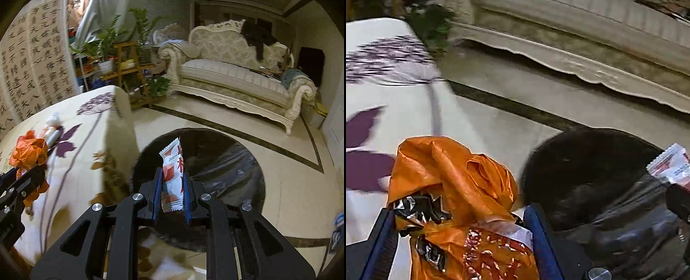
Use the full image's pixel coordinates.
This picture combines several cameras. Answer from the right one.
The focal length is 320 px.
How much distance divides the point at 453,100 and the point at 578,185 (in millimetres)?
240

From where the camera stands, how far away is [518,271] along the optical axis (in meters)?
0.098

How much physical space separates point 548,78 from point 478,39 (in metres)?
0.421

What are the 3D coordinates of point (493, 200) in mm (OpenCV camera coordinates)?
(-8, 21, 111)

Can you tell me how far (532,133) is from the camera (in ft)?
4.246

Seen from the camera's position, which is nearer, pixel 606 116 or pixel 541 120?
pixel 541 120

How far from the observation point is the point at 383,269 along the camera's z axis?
87 millimetres

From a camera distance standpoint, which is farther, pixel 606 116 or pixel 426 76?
pixel 606 116

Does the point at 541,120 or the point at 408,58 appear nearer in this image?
the point at 408,58

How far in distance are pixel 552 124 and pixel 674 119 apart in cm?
77.2

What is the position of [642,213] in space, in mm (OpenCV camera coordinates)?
(170, 97, 398)

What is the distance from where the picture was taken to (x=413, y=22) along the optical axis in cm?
134.9

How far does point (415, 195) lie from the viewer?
0.367 ft

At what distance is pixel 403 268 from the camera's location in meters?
0.157

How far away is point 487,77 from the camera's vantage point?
1551 millimetres

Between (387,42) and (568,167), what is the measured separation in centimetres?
28.4

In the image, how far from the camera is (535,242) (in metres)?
0.104
